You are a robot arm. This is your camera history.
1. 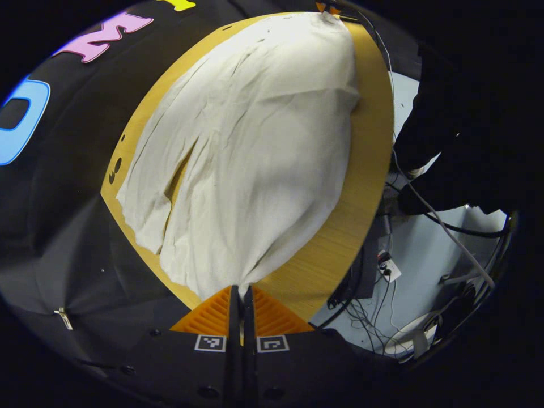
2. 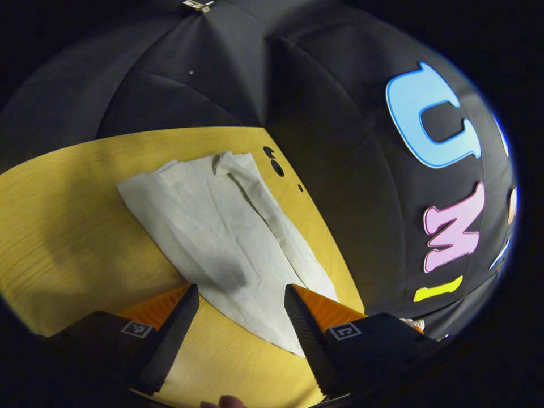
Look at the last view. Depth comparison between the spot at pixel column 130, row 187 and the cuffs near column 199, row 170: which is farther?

The cuffs near column 199, row 170 is farther.

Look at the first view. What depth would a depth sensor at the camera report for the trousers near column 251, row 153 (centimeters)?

Approximately 16.2 cm.

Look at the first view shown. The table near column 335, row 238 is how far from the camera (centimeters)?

I'd say 14.5 cm.

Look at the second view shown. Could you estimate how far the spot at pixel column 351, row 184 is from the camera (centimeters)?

Maybe 50.0 cm.

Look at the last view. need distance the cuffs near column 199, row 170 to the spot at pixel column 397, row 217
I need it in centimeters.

Straight line: 55.6 cm.

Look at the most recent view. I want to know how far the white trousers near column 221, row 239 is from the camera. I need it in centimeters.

17.9 cm.

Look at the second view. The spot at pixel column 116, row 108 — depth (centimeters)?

It's roughly 25.2 cm from the lens.

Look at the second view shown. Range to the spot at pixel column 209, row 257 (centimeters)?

Depth: 15.4 cm.

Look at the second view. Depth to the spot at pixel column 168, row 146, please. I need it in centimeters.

It's about 18.5 cm away.

